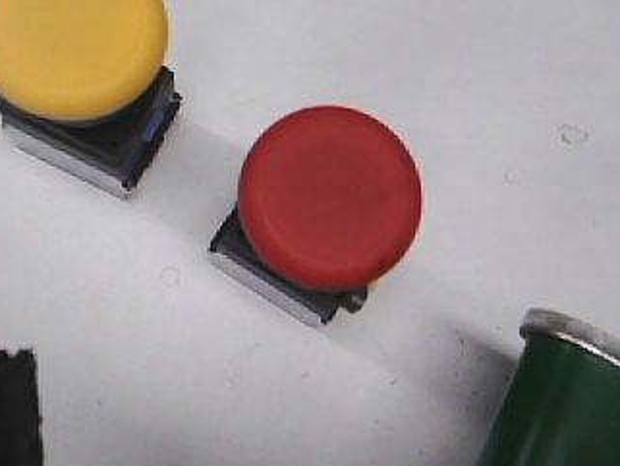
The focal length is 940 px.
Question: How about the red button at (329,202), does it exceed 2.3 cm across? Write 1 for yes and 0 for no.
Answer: 1

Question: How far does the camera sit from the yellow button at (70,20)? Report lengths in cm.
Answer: 19.2 cm.

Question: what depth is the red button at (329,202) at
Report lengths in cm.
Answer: 19.2 cm.

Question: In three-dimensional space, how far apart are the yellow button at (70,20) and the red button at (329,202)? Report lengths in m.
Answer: 0.064 m.

